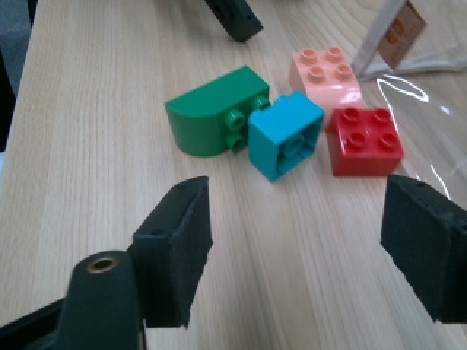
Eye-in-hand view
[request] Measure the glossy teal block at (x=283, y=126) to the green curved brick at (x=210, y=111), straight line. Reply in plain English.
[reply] The real-world distance between the glossy teal block at (x=283, y=126) and the green curved brick at (x=210, y=111) is approximately 0.034 m.
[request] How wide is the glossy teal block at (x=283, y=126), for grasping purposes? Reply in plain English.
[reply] Edge to edge, the glossy teal block at (x=283, y=126) spans 0.042 m.
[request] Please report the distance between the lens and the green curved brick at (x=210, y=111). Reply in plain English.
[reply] From the viewpoint of this photo, the green curved brick at (x=210, y=111) is 0.144 m away.
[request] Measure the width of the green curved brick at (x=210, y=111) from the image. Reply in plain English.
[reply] The span of the green curved brick at (x=210, y=111) from edge to edge is 0.050 m.
